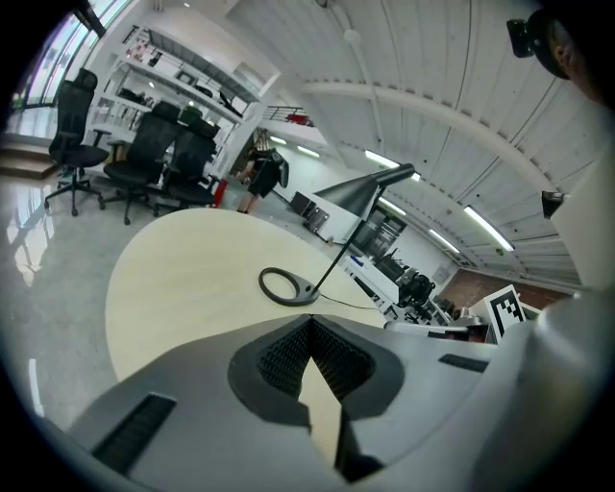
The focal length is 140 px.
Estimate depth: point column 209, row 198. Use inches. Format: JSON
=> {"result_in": 53.7}
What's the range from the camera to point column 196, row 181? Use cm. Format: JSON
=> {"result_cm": 141.1}
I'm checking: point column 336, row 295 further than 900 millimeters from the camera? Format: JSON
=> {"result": false}
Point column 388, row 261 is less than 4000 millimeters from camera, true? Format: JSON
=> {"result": true}
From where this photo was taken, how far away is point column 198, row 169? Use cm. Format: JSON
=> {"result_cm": 133.3}
